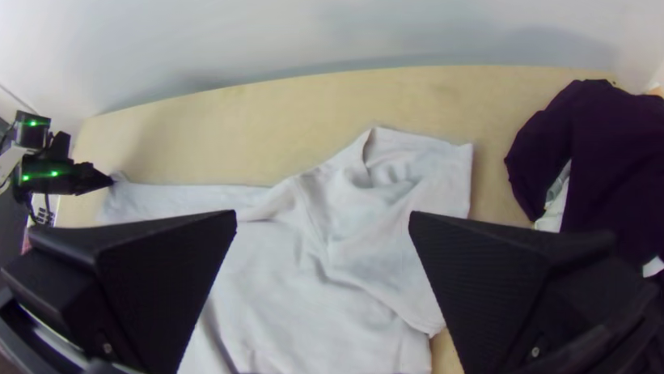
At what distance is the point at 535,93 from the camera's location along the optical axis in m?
0.262

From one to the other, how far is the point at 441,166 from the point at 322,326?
0.204 meters

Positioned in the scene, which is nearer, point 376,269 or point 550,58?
point 376,269

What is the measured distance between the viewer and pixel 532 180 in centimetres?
21.3

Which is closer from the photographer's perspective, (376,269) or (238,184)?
(376,269)

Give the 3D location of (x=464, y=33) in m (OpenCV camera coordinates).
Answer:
(0.187, -0.204, 0.309)

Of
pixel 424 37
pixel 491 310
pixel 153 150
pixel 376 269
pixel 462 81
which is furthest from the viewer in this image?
pixel 153 150

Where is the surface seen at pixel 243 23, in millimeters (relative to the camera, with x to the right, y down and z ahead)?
(-123, -221, 319)

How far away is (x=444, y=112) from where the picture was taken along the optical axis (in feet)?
0.955

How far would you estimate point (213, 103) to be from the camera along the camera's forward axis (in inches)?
15.61

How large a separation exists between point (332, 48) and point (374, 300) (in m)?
0.330

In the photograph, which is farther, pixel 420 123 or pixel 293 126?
pixel 293 126

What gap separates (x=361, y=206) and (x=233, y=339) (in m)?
0.215

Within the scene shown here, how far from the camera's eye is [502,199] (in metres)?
0.246

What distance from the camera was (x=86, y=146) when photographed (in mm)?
506

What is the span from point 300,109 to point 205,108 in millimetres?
171

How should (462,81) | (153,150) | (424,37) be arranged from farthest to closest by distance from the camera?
(153,150) > (424,37) > (462,81)

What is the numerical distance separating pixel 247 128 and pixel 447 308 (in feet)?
1.112

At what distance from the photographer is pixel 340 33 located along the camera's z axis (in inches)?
13.17

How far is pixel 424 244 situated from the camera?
0.097m

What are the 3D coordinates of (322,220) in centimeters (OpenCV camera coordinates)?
(-1.0, 3.6, 29.2)

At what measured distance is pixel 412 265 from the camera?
25.4 cm

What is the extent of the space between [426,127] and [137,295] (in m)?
0.299
